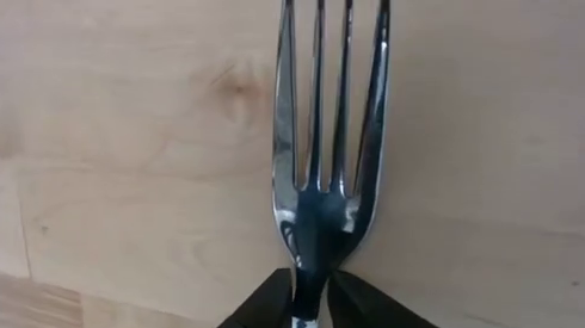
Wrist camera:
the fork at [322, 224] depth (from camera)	95 millimeters.
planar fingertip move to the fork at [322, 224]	2 millimeters to the right / 20 millimeters up.
